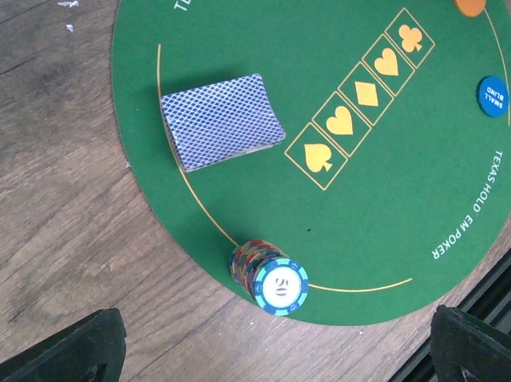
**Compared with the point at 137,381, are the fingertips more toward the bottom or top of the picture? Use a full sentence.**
The fingertips are closer to the top edge than the point at 137,381.

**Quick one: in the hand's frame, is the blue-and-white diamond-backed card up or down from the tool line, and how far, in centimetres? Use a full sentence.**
In the wrist view, the vertical jog that puts the tool tip in line with the blue-and-white diamond-backed card is 2.1 centimeters up.

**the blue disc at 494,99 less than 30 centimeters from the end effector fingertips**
No

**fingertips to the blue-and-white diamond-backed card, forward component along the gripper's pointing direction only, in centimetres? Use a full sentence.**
Along where the gripper points, the separation between its tips and the blue-and-white diamond-backed card is 20.5 centimeters.

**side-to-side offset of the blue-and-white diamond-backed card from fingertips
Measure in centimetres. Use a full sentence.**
In the left-right direction, the blue-and-white diamond-backed card is displaced from the claw by 4.4 centimeters left.

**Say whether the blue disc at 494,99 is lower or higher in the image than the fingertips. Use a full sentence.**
The blue disc at 494,99 is higher in the image.

